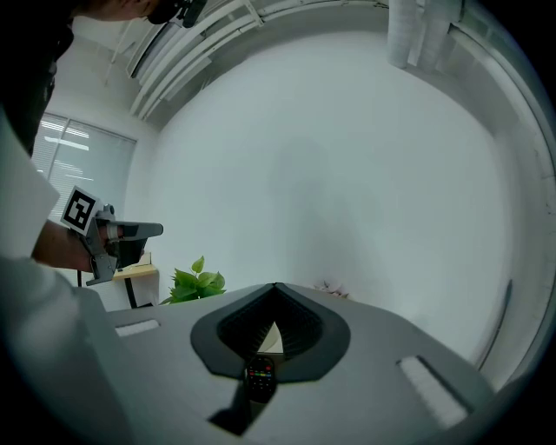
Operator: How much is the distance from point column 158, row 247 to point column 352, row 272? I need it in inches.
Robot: 59.6
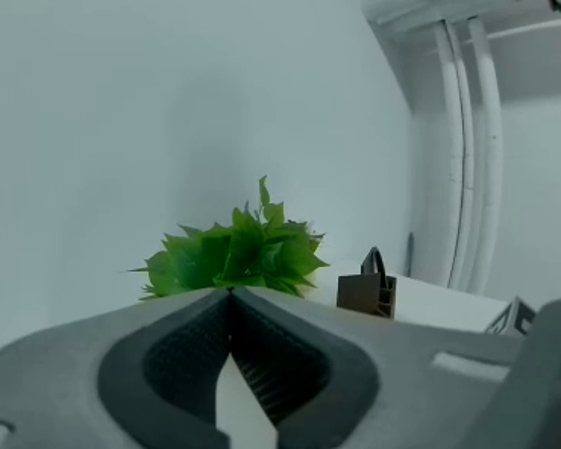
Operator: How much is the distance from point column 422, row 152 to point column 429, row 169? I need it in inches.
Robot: 4.4
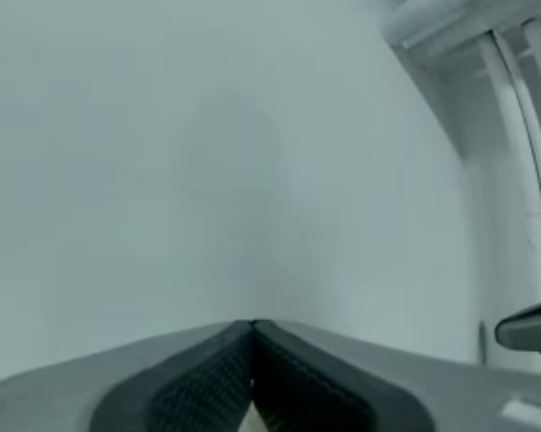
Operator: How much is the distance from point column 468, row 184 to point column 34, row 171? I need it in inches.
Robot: 60.1
